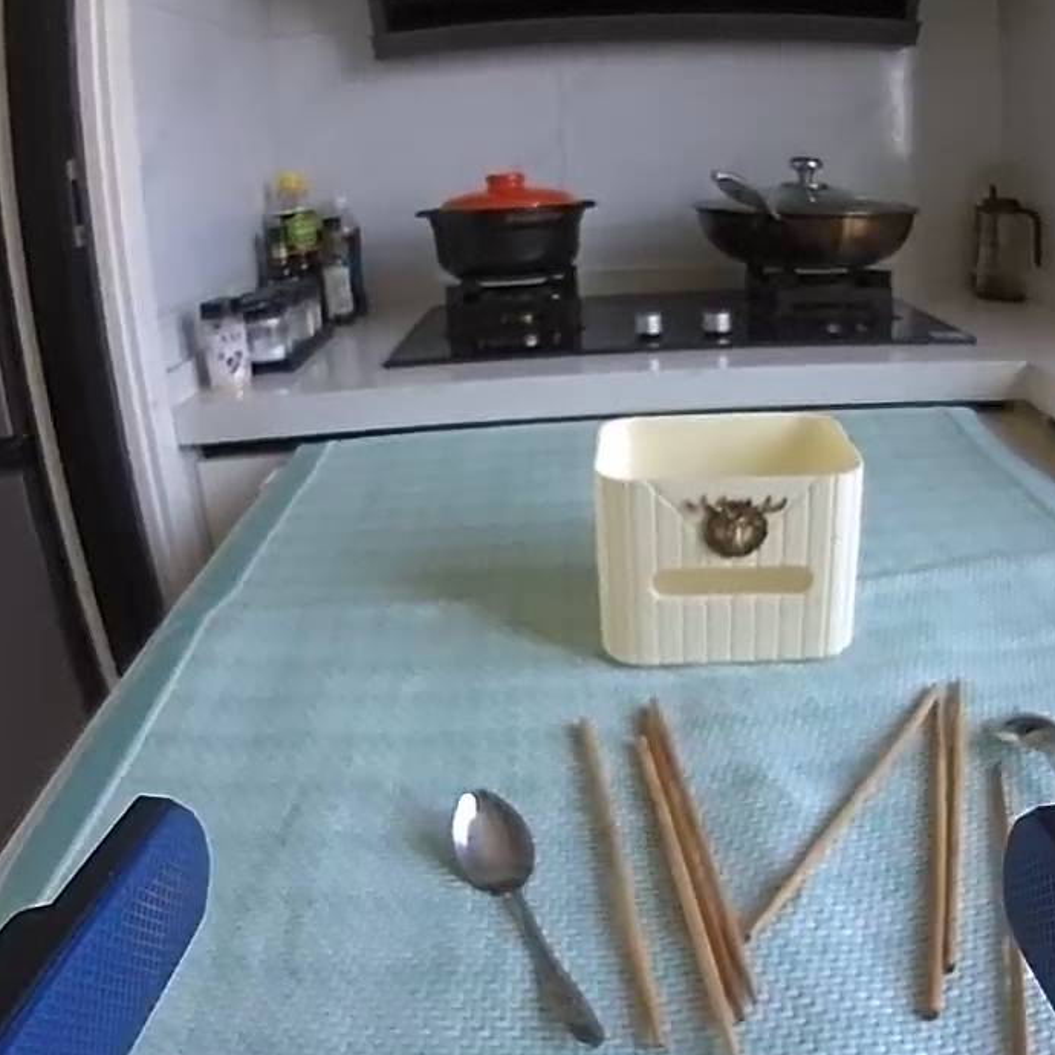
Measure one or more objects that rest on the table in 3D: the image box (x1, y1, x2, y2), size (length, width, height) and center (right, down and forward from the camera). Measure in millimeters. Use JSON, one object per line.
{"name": "metal spoon", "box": [451, 789, 605, 1046], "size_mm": [137, 35, 25], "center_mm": [-1, 166, 391]}

